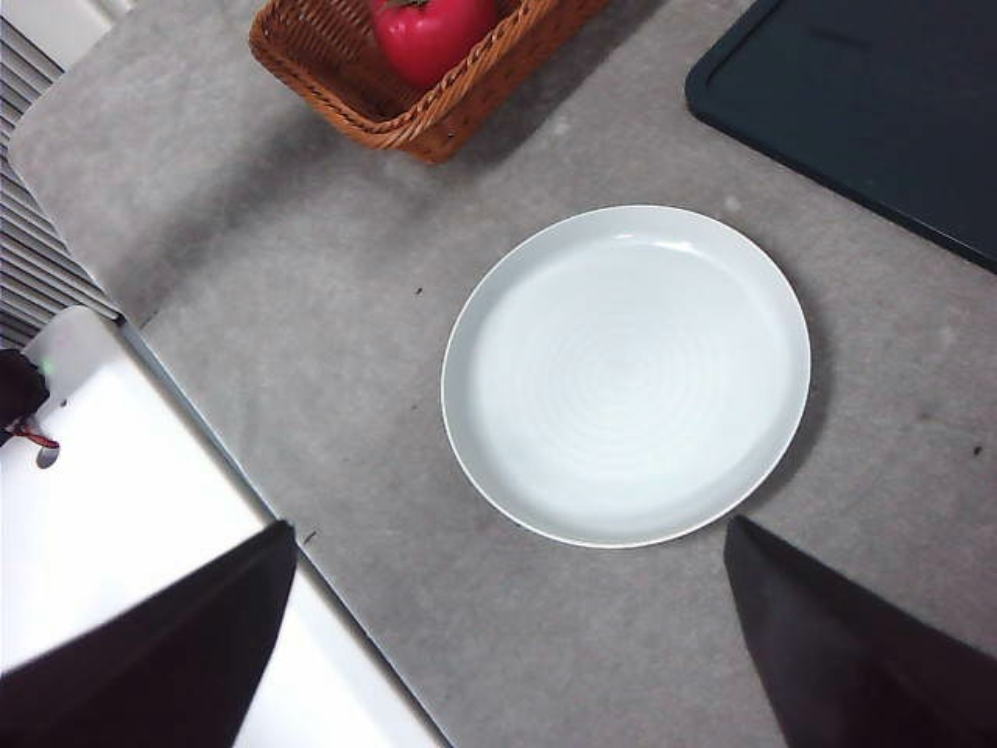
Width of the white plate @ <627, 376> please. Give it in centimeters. 19 cm
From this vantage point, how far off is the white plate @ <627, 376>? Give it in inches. 14 in
